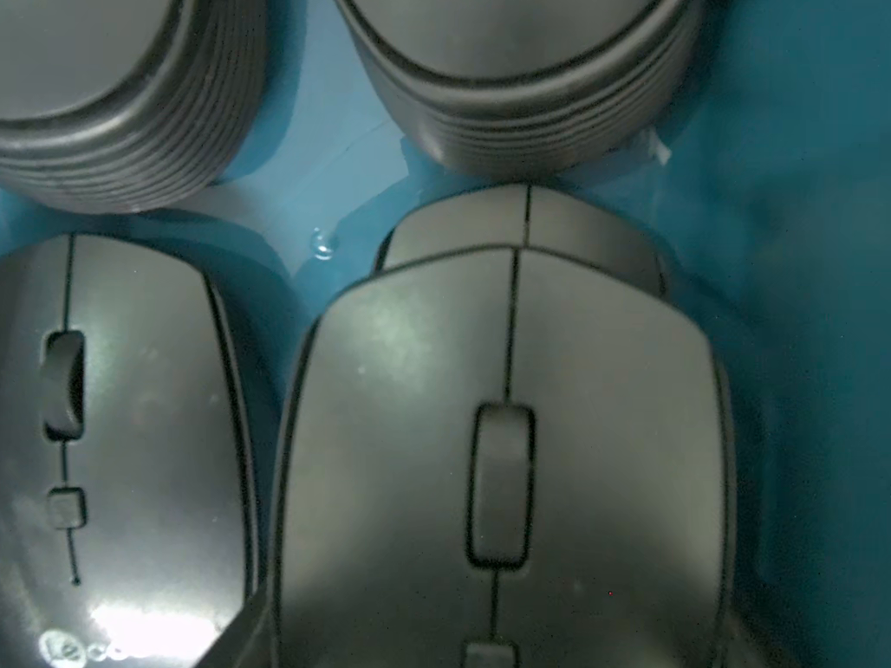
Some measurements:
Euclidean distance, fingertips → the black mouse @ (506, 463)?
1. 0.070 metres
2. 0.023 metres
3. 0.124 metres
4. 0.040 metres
4. 0.040 metres

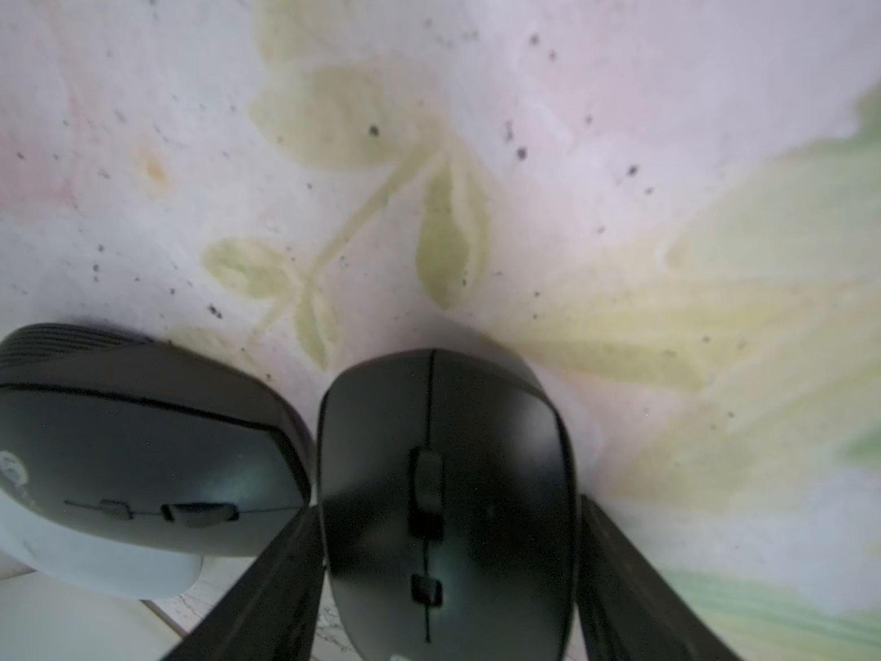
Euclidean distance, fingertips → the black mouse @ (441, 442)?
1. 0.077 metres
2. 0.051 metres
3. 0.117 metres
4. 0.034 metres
4. 0.034 metres

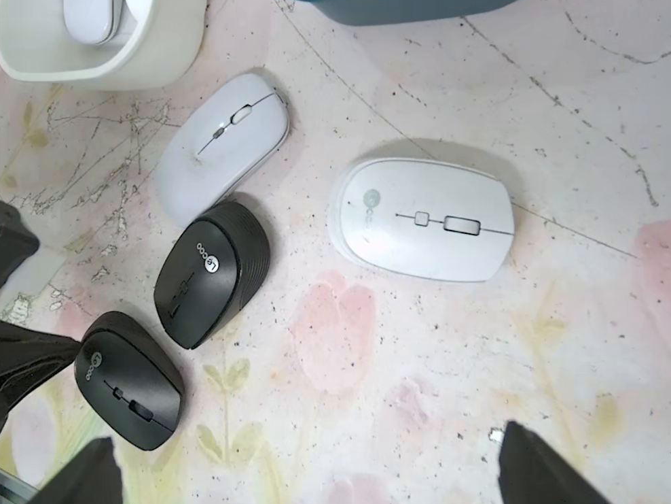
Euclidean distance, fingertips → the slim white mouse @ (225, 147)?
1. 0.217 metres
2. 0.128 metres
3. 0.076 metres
1. 0.217 metres

